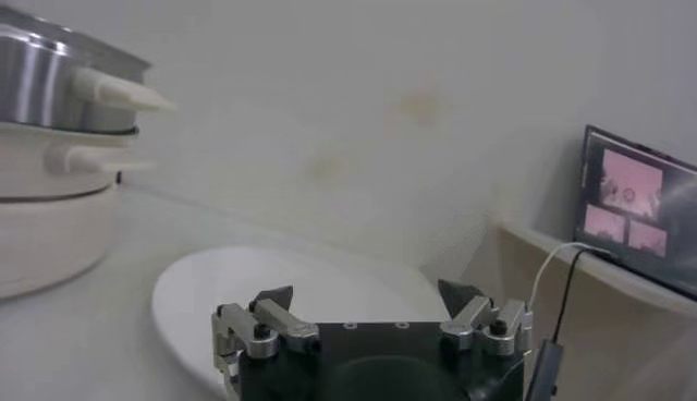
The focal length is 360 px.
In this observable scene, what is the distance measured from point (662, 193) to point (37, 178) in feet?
3.446

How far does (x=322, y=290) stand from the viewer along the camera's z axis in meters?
0.493

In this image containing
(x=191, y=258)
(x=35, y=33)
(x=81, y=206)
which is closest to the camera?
(x=35, y=33)

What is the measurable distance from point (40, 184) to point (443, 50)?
0.681 m

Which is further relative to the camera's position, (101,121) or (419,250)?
(419,250)

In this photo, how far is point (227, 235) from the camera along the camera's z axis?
1.962 feet

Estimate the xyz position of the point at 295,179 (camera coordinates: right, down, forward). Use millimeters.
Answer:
(-111, -56, 718)

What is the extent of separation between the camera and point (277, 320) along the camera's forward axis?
16.0 centimetres

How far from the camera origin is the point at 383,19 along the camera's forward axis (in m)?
0.690

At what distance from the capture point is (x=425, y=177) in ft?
2.498

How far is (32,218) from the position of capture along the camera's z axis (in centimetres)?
28.1

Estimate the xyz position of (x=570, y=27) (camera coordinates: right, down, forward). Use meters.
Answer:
(0.461, -0.377, 0.747)

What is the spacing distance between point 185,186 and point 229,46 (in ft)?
0.907

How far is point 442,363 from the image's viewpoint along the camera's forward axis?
5.43 inches

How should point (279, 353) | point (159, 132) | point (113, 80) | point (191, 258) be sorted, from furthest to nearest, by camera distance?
1. point (159, 132)
2. point (191, 258)
3. point (113, 80)
4. point (279, 353)

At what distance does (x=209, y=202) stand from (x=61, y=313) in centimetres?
40.6

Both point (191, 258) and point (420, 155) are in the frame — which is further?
point (420, 155)

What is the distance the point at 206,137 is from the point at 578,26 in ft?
2.621

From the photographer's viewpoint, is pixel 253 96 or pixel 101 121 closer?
pixel 101 121

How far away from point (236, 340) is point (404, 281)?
551 millimetres

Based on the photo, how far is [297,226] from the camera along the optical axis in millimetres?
734

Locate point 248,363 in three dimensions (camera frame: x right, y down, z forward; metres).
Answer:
(-0.040, 0.061, 0.139)

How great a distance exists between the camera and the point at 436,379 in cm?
12.7
